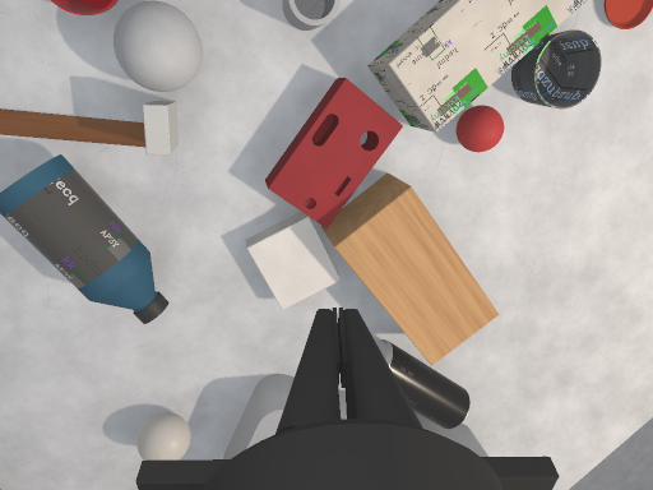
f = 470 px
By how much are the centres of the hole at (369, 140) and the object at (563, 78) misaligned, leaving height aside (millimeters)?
198
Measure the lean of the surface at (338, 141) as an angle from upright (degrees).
90
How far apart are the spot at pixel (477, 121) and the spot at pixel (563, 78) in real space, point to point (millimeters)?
123
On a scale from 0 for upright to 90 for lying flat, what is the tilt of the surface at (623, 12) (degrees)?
90
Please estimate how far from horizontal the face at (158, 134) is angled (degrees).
0
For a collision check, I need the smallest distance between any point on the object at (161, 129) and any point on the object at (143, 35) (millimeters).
9
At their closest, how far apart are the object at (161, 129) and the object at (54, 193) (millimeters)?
63
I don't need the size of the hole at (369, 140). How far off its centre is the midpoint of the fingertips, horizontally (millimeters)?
94
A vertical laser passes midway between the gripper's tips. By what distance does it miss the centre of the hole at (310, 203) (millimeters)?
42
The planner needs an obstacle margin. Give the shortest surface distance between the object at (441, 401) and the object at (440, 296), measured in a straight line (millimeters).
14
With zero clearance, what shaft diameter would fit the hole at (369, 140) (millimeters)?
18
